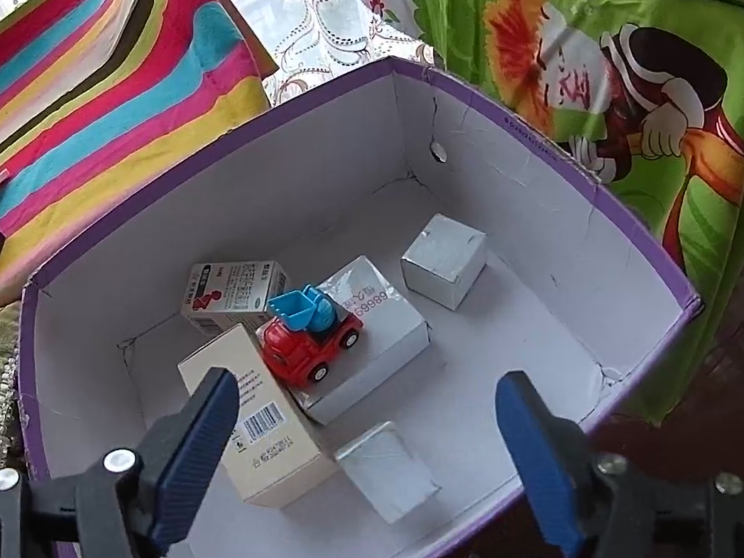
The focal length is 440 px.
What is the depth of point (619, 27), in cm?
16.9
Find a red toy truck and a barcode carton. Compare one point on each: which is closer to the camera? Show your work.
Red toy truck: pixel (308, 330), depth ~ 22.7 cm
Barcode carton: pixel (272, 455), depth ~ 20.4 cm
Depths: 20.4 < 22.7
Answer: barcode carton
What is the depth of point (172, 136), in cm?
29.2
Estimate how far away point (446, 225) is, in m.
0.28
